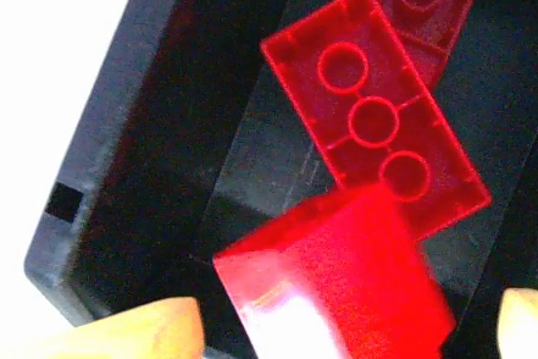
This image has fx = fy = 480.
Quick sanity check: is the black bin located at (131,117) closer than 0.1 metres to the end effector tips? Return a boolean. true
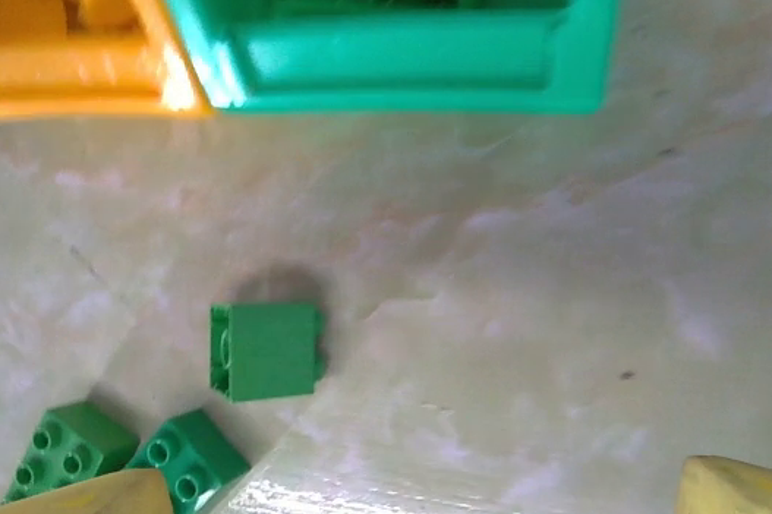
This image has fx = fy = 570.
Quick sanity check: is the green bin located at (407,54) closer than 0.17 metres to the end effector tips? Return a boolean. true
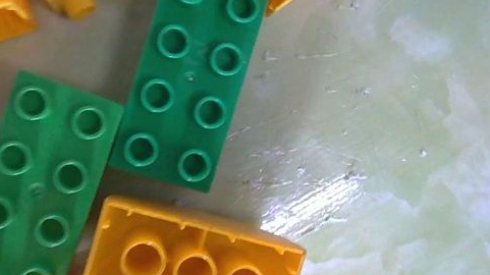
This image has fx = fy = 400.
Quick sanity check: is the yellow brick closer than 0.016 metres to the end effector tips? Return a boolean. false
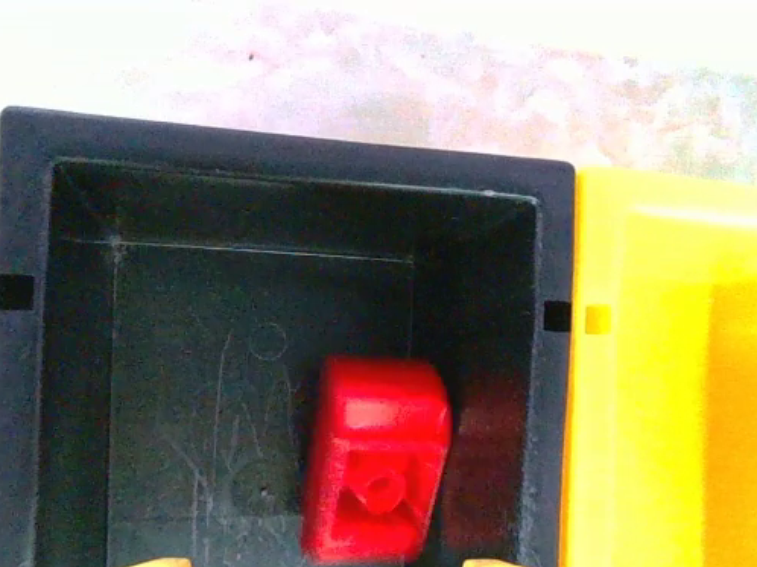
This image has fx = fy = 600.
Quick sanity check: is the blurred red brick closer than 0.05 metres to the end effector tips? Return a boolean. false
